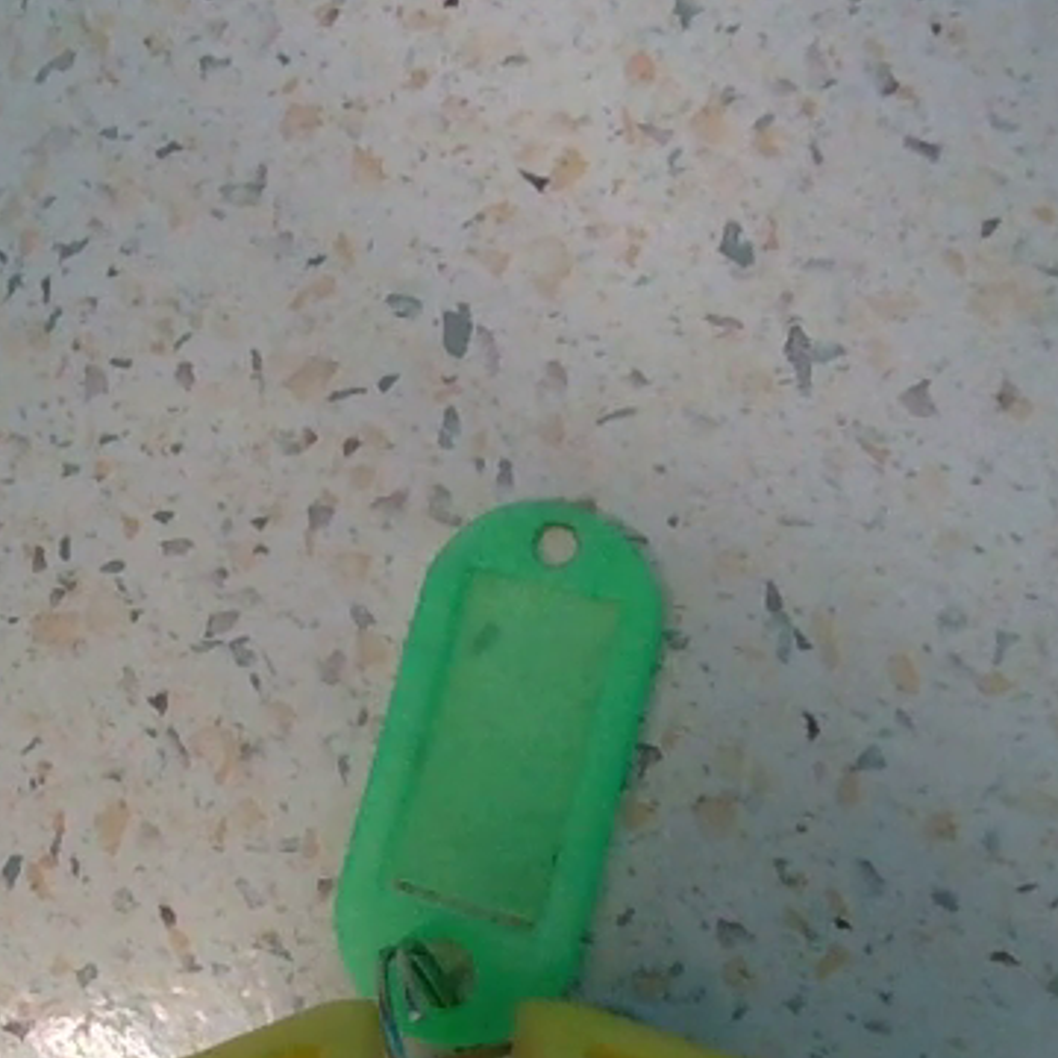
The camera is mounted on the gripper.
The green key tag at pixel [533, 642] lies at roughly 4.1 inches from the camera.
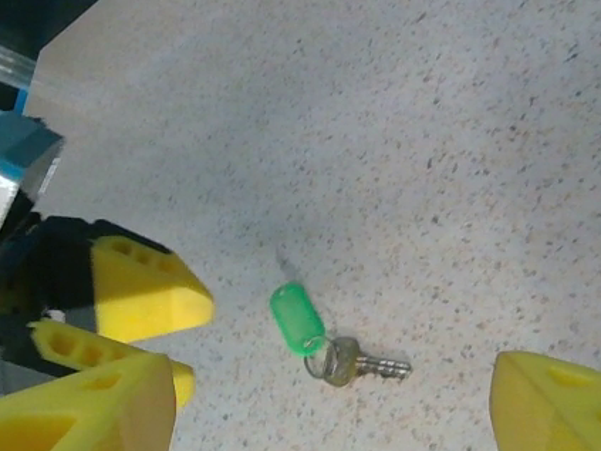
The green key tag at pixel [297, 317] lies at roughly 12.5 inches from the camera.
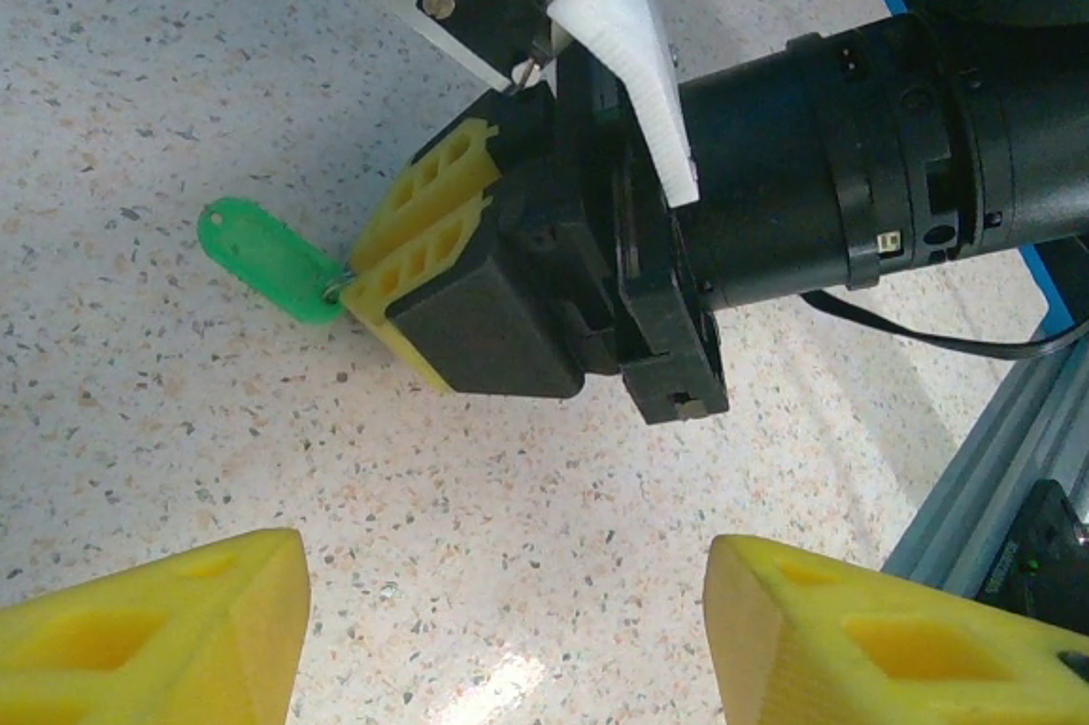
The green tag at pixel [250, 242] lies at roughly 8.5 inches from the camera.
